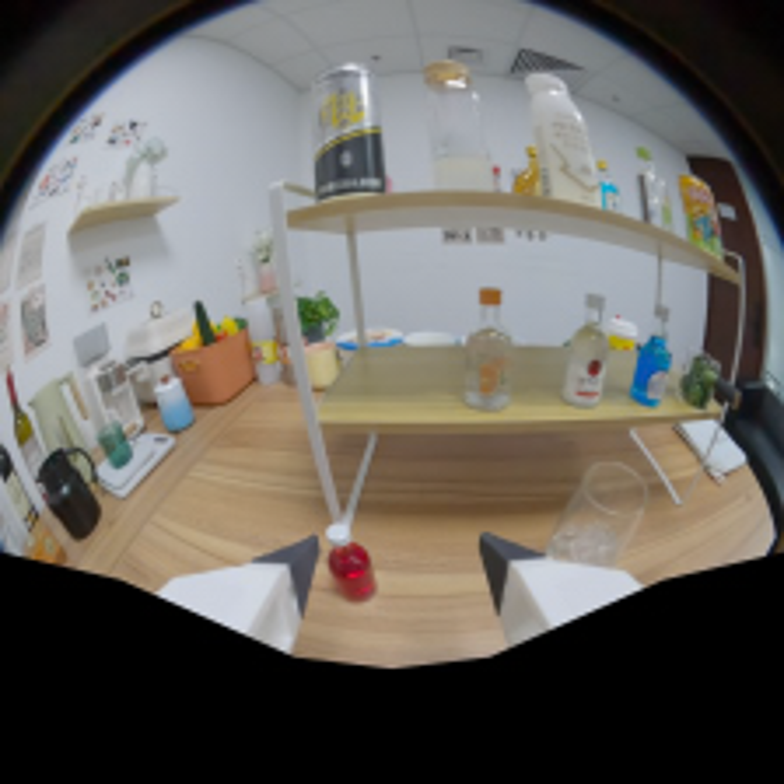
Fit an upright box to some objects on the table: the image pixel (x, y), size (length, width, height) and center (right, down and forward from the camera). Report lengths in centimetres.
small red bottle: [351, 568]; [3.5, 2.3, 9.7]; [-3.4, 15.6, 22.9] cm

